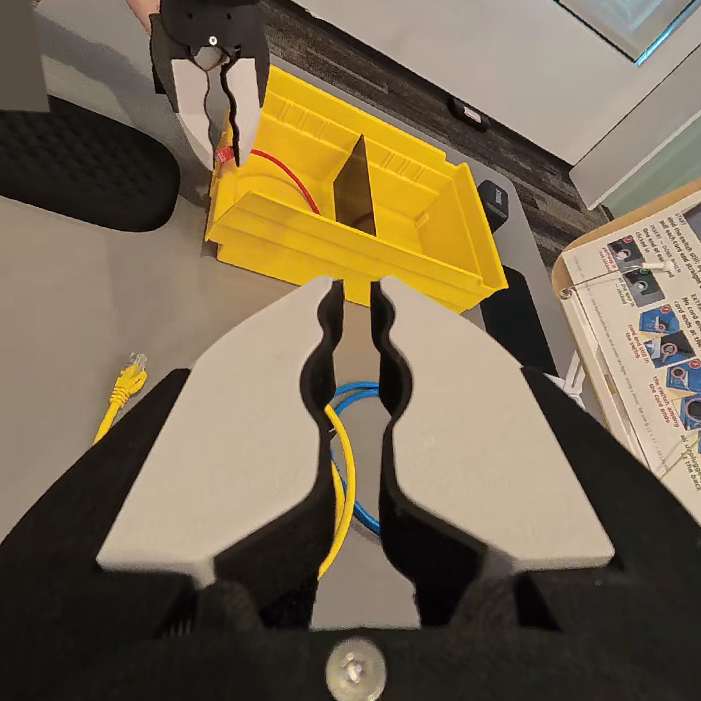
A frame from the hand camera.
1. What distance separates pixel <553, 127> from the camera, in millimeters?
roughly 3289 mm
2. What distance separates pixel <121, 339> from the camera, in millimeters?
roughly 397 mm
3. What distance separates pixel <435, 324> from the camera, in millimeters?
roughly 107 mm
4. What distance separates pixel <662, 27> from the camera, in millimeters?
roughly 2836 mm
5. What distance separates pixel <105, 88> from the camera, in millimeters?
roughly 529 mm
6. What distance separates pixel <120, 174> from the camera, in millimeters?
roughly 455 mm
